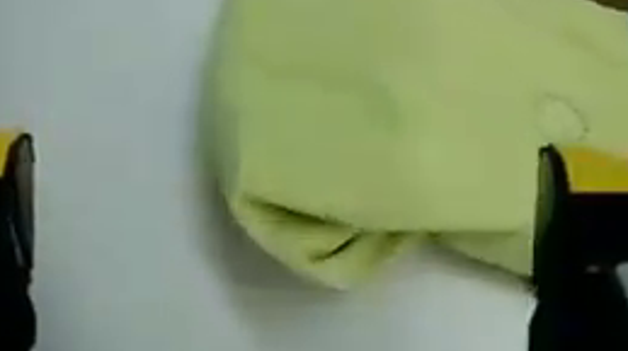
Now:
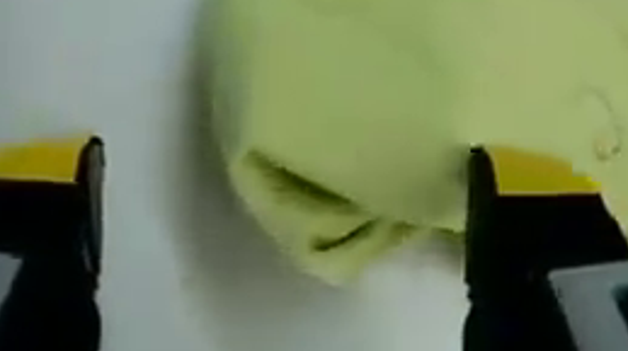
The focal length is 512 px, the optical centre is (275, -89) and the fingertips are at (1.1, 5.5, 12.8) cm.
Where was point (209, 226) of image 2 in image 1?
[234, 258]
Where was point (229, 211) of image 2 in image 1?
[240, 243]
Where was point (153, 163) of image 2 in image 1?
[181, 217]
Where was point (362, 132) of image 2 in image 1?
[340, 167]
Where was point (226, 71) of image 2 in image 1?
[222, 140]
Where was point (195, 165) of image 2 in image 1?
[213, 215]
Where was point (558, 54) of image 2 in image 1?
[513, 69]
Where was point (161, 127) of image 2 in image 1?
[181, 191]
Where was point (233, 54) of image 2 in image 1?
[223, 127]
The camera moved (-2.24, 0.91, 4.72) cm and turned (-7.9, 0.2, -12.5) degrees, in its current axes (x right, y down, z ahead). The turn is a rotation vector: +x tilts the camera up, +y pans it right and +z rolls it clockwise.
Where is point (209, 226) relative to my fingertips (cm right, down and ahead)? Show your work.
Match in image 1: (234, 258)
Lens distortion: too large to triangulate
Estimated depth ≈ 13.6 cm
Right of the camera ≈ -2.0 cm
Down from the camera ≈ 9.8 cm
Offset = (right, down, depth) - fingertips = (-2.0, 9.8, 13.6) - (1.1, 5.5, 12.8) = (-3.1, 4.3, 0.8) cm
Between the fingers? no
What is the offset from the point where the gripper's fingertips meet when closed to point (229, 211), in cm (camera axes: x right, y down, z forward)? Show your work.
Match in image 1: (240, 243)
Lens distortion: too large to triangulate
Estimated depth ≈ 14.1 cm
Right of the camera ≈ -1.5 cm
Down from the camera ≈ 9.5 cm
Offset = (right, down, depth) - fingertips = (-1.5, 9.5, 14.1) - (1.1, 5.5, 12.8) = (-2.6, 4.0, 1.3) cm
Between the fingers? no
